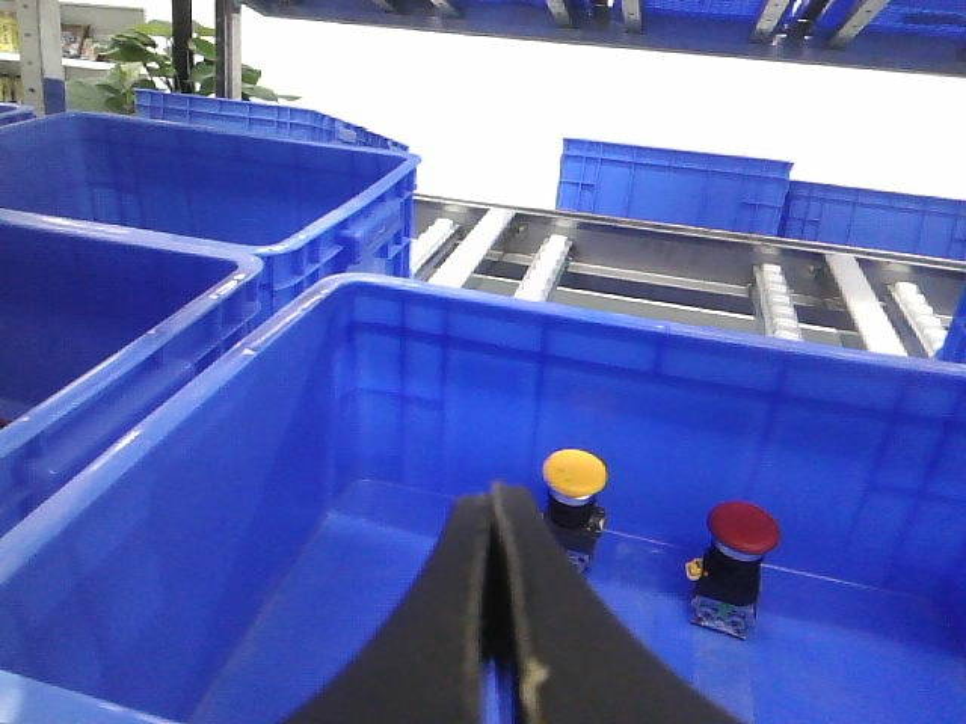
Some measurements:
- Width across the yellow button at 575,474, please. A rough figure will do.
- Roughly 0.04 m.
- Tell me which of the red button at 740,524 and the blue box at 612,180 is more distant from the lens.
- The blue box.
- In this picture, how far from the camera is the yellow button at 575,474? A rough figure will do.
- Roughly 0.42 m.
